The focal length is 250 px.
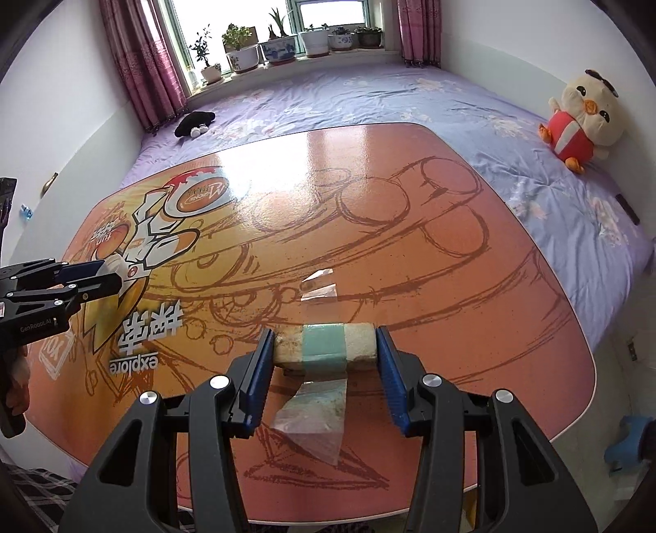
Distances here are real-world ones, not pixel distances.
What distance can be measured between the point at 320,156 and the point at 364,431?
0.818 feet

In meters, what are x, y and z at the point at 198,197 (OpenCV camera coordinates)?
(-0.136, -0.076, 0.232)

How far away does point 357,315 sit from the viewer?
138 millimetres

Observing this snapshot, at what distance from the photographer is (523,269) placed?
142mm

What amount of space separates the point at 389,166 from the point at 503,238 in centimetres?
12.7

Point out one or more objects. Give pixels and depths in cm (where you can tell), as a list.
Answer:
- bed [553,184]
- table [410,254]: 16.0 cm
- white cup [115,264]: 17.0 cm
- packet [325,347]: 10.6 cm

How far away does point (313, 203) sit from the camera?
201mm

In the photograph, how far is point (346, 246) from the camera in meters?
0.170

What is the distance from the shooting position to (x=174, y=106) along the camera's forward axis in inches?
42.89

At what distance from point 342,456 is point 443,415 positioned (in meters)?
0.065

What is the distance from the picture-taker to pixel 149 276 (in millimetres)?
173

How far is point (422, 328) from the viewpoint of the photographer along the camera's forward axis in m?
0.129

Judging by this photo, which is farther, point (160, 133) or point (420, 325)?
point (160, 133)

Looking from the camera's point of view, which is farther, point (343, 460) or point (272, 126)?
point (272, 126)

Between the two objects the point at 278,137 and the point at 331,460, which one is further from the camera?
the point at 278,137

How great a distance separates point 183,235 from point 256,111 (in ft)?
3.822

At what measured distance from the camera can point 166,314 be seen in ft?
0.490

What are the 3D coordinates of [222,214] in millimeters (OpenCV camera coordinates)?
(-93, -50, 208)
